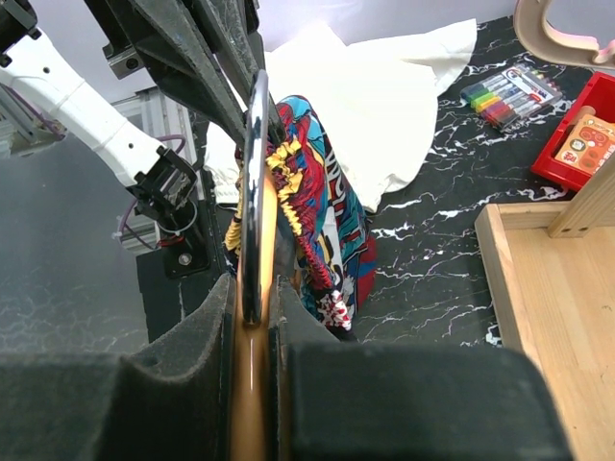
Is it pixel 400,157 or pixel 503,263 that's closer to the camera? Closer: pixel 503,263
what depth is pixel 373,331 at
Report lengths in m. Somewhere near 0.562 metres.
If I'm looking through this camera, how far away is pixel 311,317? Report lengths in m. That's 0.100 metres.
Report the depth value at pixel 75,233. Report lengths in m. Looks like 0.663 metres.
i need the depth for pixel 304,177
Report lengths in m. About 0.201 metres from the camera.
